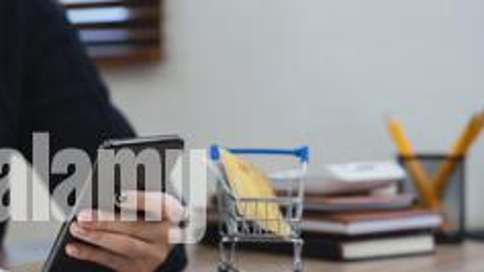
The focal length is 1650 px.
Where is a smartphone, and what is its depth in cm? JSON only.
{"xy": [109, 195], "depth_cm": 115.9}
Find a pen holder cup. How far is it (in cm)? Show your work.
Pixel: (444, 191)
Endpoints: (427, 156), (462, 240)
Span in pixels = √((462 − 427)² + (240 − 156)²) = 91 px
True span ≈ 8.7 cm
Distance = focal length × true span / span in pixels = 1650 × 8.7 / 91 = 157.7 cm
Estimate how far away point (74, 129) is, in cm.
152.5
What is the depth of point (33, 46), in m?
1.545
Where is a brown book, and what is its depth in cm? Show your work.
Pixel: (372, 221)
Endpoints: (303, 223), (442, 219)
Span in pixels = √((442 − 303)² + (223 − 219)²) = 139 px
True span ≈ 12.0 cm
Distance = focal length × true span / span in pixels = 1650 × 12.0 / 139 = 142.4 cm
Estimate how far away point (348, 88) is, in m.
1.686
